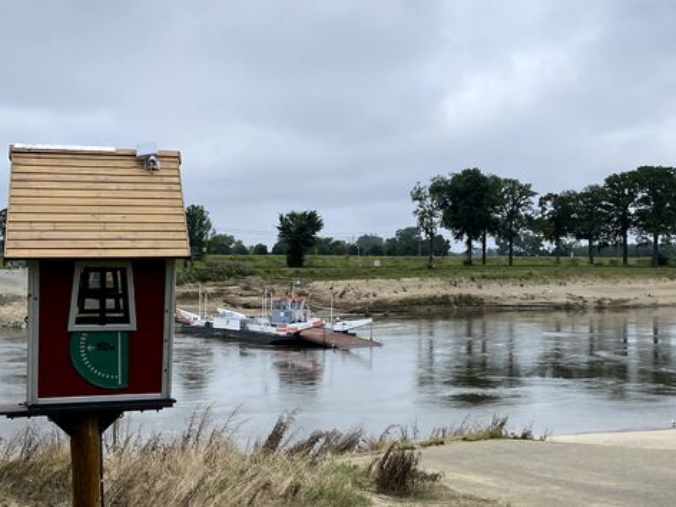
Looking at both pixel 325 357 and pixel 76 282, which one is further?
pixel 325 357

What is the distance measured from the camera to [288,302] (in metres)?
50.1

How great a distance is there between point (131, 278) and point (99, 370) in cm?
75

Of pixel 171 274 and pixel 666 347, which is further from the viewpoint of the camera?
pixel 666 347

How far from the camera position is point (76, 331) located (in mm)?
7758

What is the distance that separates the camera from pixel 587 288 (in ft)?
240

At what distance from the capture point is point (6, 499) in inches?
354

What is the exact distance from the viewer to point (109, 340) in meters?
7.83

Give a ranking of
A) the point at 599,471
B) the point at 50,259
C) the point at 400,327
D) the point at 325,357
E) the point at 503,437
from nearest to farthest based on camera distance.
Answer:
the point at 50,259 < the point at 599,471 < the point at 503,437 < the point at 325,357 < the point at 400,327

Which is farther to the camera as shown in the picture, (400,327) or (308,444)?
(400,327)

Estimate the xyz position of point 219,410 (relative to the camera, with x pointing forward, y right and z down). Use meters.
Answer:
(25.09, -2.97, 3.94)

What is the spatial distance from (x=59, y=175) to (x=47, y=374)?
157 centimetres

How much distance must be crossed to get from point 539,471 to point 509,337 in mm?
33617

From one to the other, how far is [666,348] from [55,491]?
116 ft

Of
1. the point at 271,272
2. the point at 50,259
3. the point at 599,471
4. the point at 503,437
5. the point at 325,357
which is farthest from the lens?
the point at 271,272

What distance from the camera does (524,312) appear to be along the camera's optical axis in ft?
212

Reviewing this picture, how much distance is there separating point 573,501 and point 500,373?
72.3ft

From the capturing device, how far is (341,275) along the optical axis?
74.0 metres

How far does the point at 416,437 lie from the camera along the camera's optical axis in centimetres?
1807

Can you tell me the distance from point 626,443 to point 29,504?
38.6ft

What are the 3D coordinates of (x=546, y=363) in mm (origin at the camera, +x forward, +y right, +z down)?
(35533, 7504, 3948)

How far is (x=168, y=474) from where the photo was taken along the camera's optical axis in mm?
9274

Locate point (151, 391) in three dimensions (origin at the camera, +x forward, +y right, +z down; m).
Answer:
(7.90, -1.47, 1.09)
